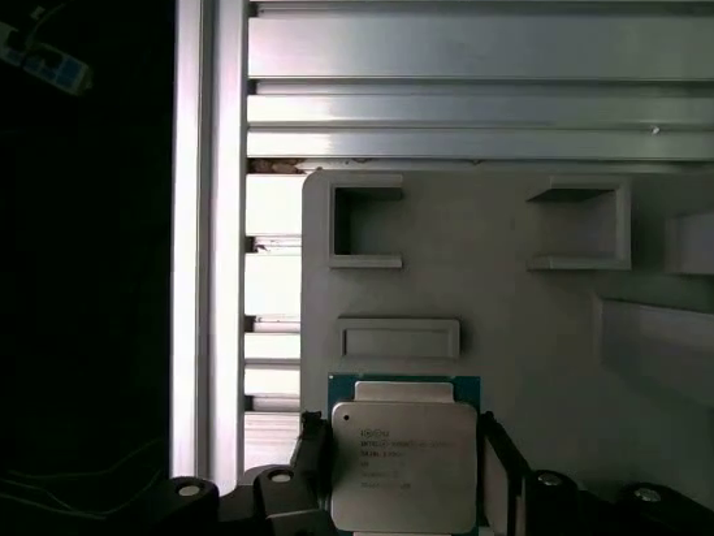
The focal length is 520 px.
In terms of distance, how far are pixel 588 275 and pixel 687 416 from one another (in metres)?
0.084

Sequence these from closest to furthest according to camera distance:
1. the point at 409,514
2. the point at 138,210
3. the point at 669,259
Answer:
1. the point at 409,514
2. the point at 669,259
3. the point at 138,210

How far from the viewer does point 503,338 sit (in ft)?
0.811

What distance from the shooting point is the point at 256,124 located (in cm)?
26.1

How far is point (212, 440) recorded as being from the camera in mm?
262

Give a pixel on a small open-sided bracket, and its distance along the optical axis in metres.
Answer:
(341, 227), 0.231 metres

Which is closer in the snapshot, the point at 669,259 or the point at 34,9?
the point at 669,259

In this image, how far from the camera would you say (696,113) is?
0.248m

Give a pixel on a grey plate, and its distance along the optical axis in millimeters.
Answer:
(539, 370), 247 millimeters

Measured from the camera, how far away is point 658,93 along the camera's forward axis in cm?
25.0

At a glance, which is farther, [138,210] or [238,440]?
[138,210]

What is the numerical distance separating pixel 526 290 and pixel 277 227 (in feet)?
0.413

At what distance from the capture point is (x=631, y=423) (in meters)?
0.245

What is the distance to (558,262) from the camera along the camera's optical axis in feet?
0.684

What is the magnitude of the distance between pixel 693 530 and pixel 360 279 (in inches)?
6.90

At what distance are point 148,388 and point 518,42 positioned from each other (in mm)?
1062

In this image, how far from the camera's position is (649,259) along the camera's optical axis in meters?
0.244

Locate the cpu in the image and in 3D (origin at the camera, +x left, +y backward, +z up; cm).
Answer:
[405,478], at (-1.4, -14.8, -6.0)

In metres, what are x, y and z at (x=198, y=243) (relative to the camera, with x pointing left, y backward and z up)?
(0.080, -0.261, 0.012)

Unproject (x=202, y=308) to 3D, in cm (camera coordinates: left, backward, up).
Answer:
(7.8, -26.2, -2.1)

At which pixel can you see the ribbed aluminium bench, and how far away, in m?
[500, 56], 0.253 m
